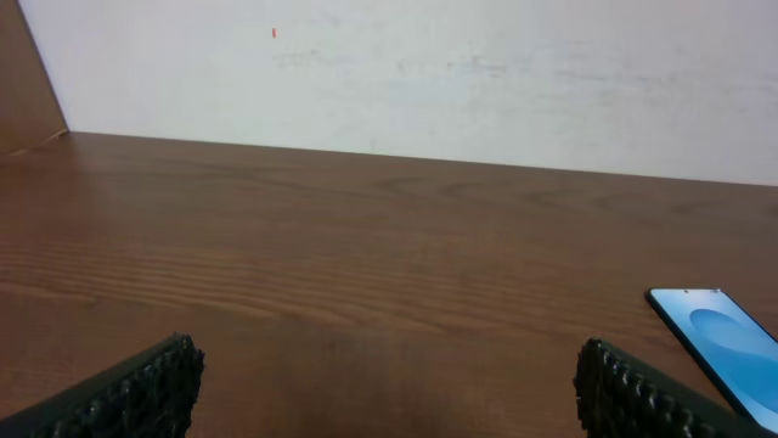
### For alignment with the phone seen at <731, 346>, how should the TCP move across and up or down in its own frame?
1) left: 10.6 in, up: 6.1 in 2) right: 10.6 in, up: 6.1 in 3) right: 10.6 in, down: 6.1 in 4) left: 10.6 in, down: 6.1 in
3)

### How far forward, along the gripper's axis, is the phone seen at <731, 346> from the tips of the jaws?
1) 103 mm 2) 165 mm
2)

